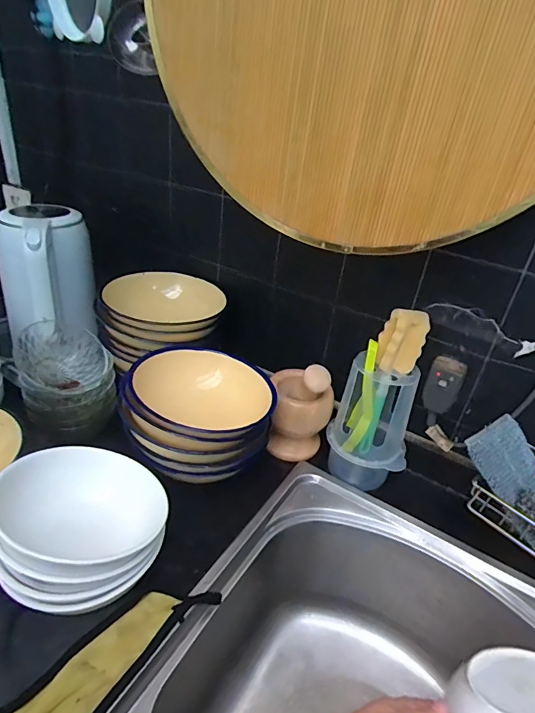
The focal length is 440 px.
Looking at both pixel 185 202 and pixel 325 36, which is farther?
pixel 185 202

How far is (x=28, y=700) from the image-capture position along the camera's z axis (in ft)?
1.221

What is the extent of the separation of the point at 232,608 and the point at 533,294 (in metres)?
0.556

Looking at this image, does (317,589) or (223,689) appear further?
(317,589)

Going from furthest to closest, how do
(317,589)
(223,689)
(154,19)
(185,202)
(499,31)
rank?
(185,202)
(317,589)
(223,689)
(154,19)
(499,31)

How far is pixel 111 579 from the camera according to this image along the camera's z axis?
1.343 ft

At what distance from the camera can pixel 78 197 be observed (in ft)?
2.635

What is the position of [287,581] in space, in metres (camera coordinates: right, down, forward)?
(0.029, 0.323, 0.627)

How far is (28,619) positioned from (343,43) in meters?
0.612

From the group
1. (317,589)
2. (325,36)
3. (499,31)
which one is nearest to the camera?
(499,31)

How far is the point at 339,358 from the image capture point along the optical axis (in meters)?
0.688

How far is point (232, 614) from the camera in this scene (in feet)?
1.939

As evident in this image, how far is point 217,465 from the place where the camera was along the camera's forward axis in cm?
53.1

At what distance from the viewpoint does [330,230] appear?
1.551 ft

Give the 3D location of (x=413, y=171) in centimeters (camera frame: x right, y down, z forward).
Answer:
(14.1, -17.9, 42.2)

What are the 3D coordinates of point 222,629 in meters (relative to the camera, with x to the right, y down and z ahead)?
(-0.059, 0.360, 0.575)

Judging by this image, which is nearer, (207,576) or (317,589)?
(207,576)

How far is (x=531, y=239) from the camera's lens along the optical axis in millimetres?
490

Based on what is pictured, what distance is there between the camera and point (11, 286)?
0.719m

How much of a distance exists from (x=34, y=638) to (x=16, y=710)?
54 mm

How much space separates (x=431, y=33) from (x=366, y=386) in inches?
14.77

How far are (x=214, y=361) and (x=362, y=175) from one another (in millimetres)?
317

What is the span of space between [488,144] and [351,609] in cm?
61.3
